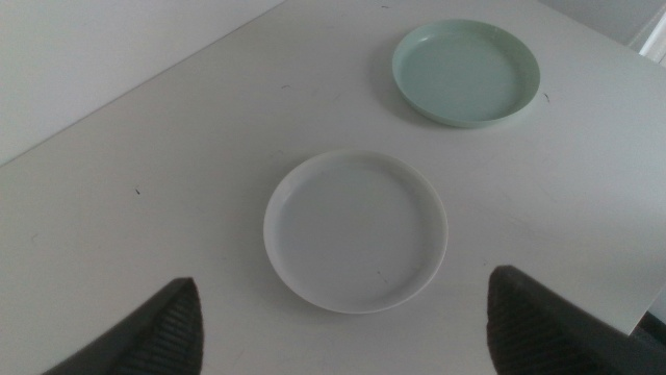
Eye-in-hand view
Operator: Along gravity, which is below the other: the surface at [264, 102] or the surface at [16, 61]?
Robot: surface at [264, 102]
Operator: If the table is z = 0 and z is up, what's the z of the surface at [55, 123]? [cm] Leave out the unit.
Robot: 3.7
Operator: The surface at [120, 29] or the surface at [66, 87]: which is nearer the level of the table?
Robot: surface at [66, 87]
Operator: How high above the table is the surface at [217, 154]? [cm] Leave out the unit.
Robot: 0.0
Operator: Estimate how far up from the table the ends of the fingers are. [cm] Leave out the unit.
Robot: 32.8
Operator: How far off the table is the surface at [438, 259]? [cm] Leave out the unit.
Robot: 1.6
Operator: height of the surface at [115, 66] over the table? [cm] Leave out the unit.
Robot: 7.0
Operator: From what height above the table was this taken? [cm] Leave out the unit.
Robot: 44.3
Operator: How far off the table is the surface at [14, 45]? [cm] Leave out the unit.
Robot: 15.0
